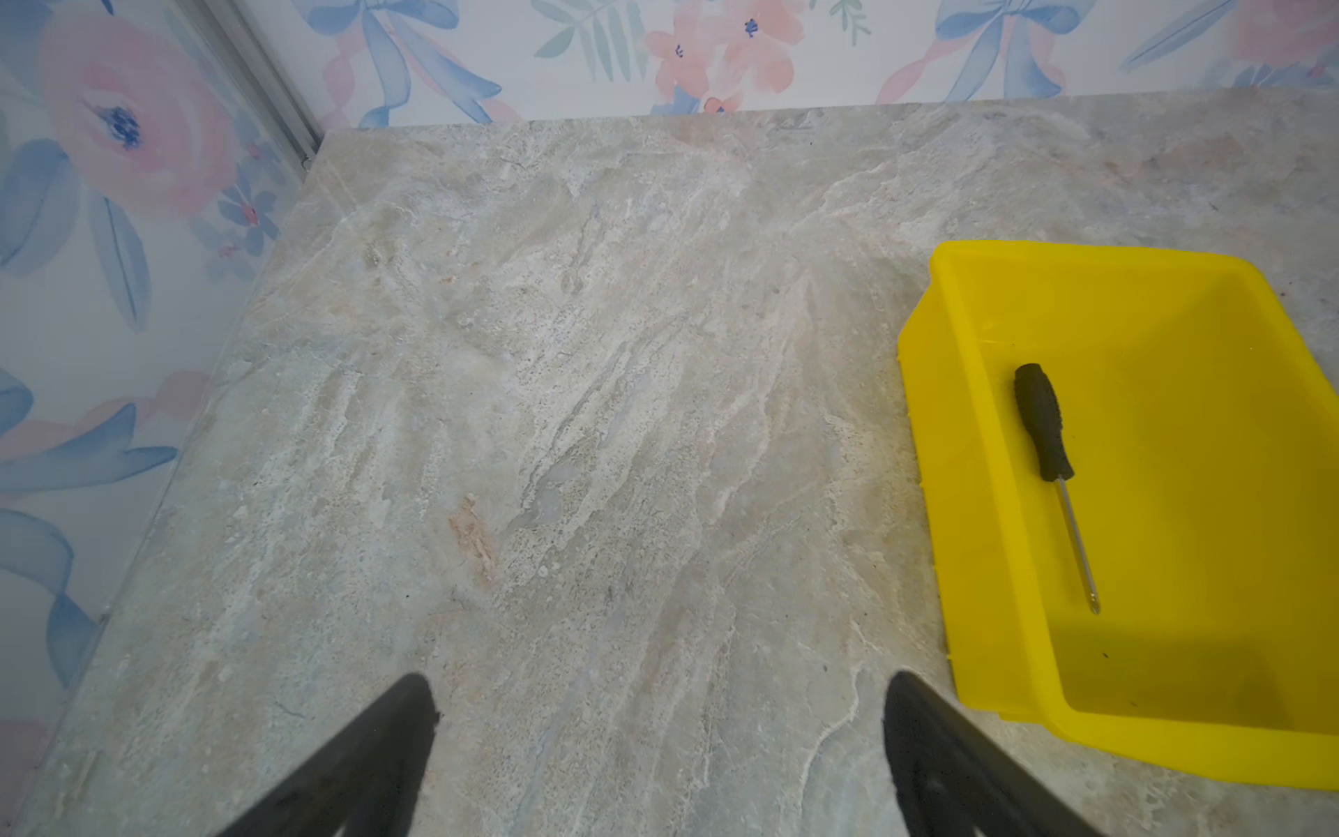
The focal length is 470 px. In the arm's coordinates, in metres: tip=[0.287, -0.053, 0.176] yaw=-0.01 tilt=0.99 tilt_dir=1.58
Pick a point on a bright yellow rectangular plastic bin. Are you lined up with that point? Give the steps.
Bright yellow rectangular plastic bin: at (1192, 681)
Spot straight below the gripper: (665, 708)
Error right in the image ≈ 0.269 m
Error up in the image ≈ 0.009 m
Image right, in the arm's axes = (cos(yaw), sin(yaw)) = (cos(-0.01), sin(-0.01)) = (1.000, -0.010)
Image up, in the arm's axes = (-sin(yaw), cos(yaw)) = (0.010, 1.000)
Move = error right × image right + error up × image up = 0.269 × (1.000, -0.010) + 0.009 × (0.010, 1.000) = (0.269, 0.006) m
New position = tip + move = (0.287, -0.053) + (0.269, 0.006) = (0.556, -0.047) m
Length of the move = √(0.269² + 0.006²) = 0.269 m
Lined up (within 0.02 m)? 0.269 ≥ 0.02, so no
